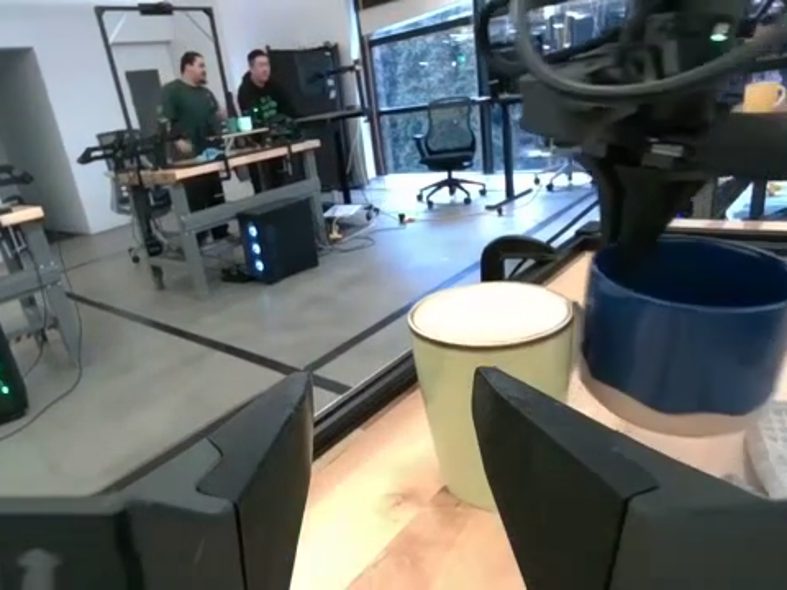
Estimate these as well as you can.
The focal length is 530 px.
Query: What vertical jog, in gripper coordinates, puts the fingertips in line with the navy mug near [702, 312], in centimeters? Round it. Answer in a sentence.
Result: For the arm to point straight at the navy mug near [702, 312], its up/down shift in gripper coordinates is 4 centimeters down.
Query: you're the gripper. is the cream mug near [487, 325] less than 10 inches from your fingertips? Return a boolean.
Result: True
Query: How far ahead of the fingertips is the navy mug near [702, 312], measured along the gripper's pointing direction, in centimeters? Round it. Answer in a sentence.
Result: For the fingertips to be even with the navy mug near [702, 312], the arm must advance 15 centimeters.
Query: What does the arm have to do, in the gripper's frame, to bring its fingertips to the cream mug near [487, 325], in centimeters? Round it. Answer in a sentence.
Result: Measured from the fingertips in the gripper's frame, the cream mug near [487, 325] lies 7 centimeters to the right, 6 centimeters down and 18 centimeters forward.
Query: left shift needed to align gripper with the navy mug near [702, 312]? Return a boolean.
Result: False
